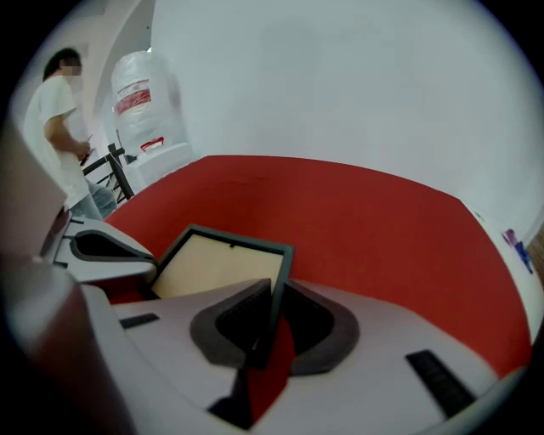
> Distance of the surface at (325, 205) from the lens (m)? Digits only.
0.218
> How far off is the surface at (291, 177) from whoever took this picture (m)? Digits only.
0.312
> camera to the surface at (368, 153) distance pls
In m, please. Digits only.
0.350
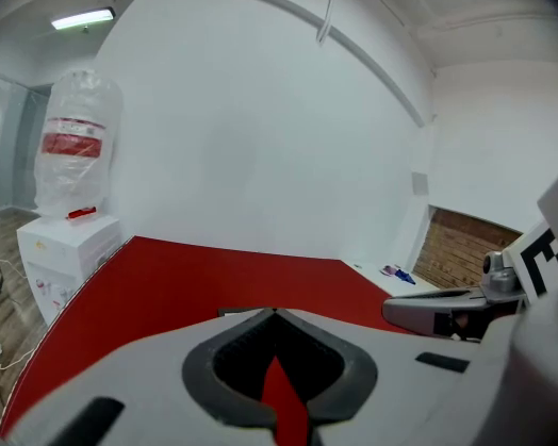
> Distance of the surface at (219, 212) from the lens (m)? Digits only.
0.690
> How far off is the surface at (296, 85) from whoever took this picture (m)? Digits only.
0.664
> camera to the surface at (167, 176) distance pls
In m, please. Digits only.
0.568
